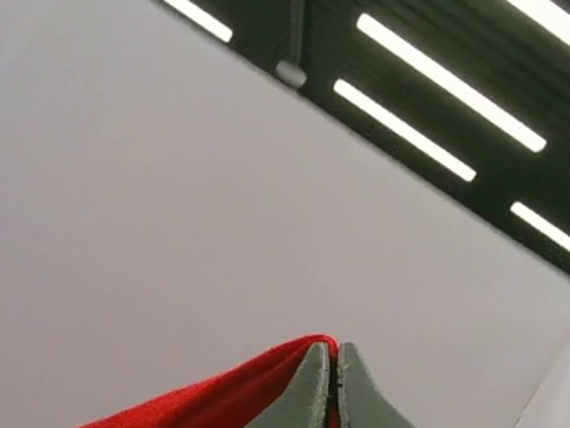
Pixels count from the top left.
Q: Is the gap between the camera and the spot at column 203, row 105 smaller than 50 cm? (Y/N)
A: N
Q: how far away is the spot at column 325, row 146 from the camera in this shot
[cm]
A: 83.5 cm
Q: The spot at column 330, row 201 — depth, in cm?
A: 82.8 cm
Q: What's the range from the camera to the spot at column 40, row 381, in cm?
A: 81.7 cm
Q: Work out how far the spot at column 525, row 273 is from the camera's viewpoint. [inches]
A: 31.9 in
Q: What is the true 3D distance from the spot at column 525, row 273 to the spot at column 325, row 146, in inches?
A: 12.1 in
